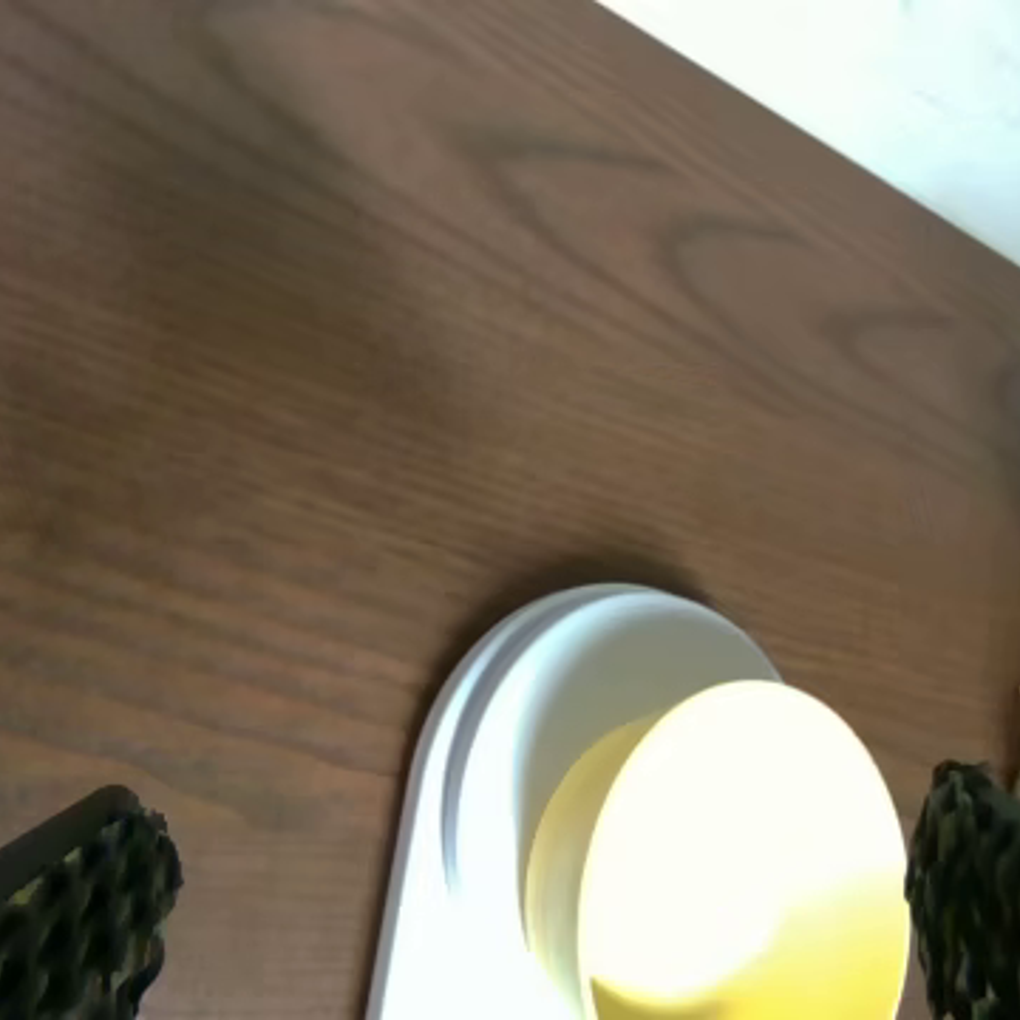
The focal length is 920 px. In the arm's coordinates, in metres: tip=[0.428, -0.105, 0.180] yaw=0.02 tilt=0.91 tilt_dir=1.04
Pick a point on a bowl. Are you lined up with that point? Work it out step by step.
Bowl: at (740, 854)
Where the gripper would land, going straight down: (150, 796)
Gap right in the picture ~ 0.162 m
Gap up in the picture ~ -0.016 m
Picture right, in the arm's axes = (cos(yaw), sin(yaw)) = (cos(0.02), sin(0.02)) = (1.000, 0.020)
Picture up, in the arm's axes = (-sin(yaw), cos(yaw)) = (-0.020, 1.000)
Move = gap right * picture right + gap up * picture up = 0.162 * (1.000, 0.020) + (-0.016) * (-0.020, 1.000) = (0.162, -0.013) m
New position = tip + move = (0.428, -0.105) + (0.162, -0.013) = (0.590, -0.118) m
Distance to move = sqrt(0.162**2 + (-0.013)**2) = 0.163 m
Lined up (within 0.02 m)? 0.163 >= 0.02, so no
